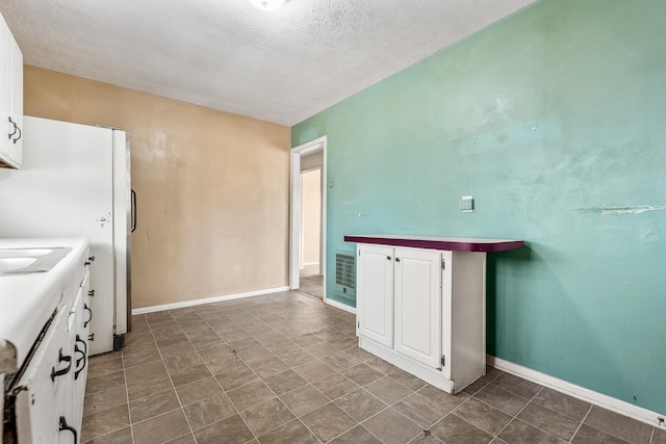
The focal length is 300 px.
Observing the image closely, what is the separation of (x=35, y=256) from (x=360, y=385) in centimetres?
208

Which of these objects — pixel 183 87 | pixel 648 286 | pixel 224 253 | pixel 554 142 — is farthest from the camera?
pixel 224 253

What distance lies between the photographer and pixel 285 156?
484 centimetres

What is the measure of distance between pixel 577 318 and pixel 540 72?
1.71 metres

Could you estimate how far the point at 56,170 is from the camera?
94.3 inches

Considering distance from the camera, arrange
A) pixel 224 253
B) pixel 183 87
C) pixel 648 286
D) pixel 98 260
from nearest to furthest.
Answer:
pixel 648 286, pixel 98 260, pixel 183 87, pixel 224 253

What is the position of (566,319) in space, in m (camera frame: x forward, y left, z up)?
(2.04, -1.57, -0.66)

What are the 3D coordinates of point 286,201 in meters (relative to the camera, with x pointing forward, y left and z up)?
(4.84, 0.74, 0.33)

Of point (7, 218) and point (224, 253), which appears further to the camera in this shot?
point (224, 253)

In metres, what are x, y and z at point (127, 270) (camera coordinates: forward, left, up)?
(2.72, 1.85, -0.44)

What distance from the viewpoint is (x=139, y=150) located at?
11.9 feet

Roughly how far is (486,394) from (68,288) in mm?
2388

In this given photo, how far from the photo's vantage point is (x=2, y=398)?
1.68 ft

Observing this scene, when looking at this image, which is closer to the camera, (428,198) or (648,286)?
(648,286)

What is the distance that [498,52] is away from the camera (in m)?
2.36

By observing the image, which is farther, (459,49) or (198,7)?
(459,49)

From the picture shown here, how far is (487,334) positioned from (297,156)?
360 centimetres

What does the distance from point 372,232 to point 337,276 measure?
0.82 meters

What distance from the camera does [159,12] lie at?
226 cm

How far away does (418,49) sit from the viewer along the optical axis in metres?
2.75

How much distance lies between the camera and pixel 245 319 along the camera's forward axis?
343 centimetres

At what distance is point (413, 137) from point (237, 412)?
2687 millimetres

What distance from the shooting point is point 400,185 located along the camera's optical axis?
3.15 metres
